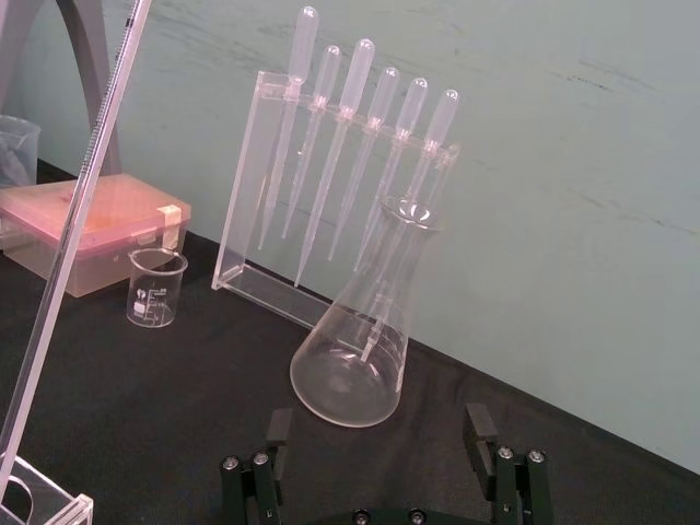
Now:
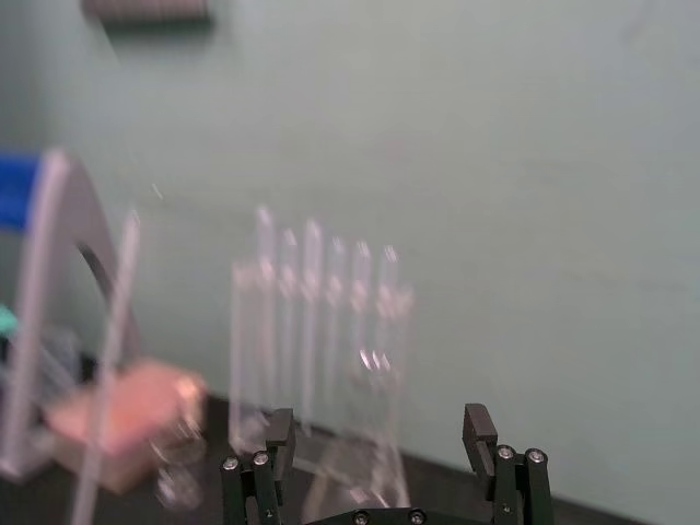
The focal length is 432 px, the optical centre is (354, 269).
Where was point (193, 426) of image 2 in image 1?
[169, 252]
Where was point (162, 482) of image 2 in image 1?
[131, 296]
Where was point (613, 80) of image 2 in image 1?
out of view
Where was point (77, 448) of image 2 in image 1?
[32, 240]
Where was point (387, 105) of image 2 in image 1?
out of view
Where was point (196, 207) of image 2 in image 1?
[195, 26]
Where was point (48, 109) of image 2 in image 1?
out of view
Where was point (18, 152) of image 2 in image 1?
out of view
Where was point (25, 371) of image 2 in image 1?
out of view
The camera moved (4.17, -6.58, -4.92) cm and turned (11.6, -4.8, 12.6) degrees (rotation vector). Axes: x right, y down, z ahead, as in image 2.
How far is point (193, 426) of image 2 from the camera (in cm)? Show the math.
Same point in image 1: (169, 252)
Lens distortion: small
Corrected for the turn = (169, 252) rotated by (-11.6, 4.8, -12.6) degrees = (217, 375)
Disparity in y = 375 − 426 = -51 px
Pixels from centre = 375 − 269 = 106 px
Depth = (focal length × move down − pixels from centre × move ahead) ÷ disparity = (432 × (-6.58) − 106 × (-4.92)) ÷ (-51) = (-2842.56 − (-521.52)) ÷ (-51) = -2321.04 ÷ (-51) = 45.5 cm
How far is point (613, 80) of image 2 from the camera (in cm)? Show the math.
Same point in image 1: out of view, so can't triangulate
Estimated depth ≈ 53.2 cm
